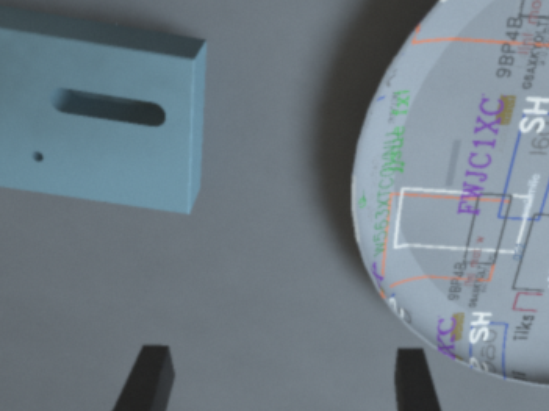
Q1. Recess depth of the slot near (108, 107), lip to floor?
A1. About 1.4 centimetres

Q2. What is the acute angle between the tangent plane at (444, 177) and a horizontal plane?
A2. About 0 degrees

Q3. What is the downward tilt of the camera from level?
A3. About 56 degrees

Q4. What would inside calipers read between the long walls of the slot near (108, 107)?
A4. About 0.9 centimetres

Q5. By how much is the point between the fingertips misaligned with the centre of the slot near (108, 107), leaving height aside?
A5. About 7.1 centimetres

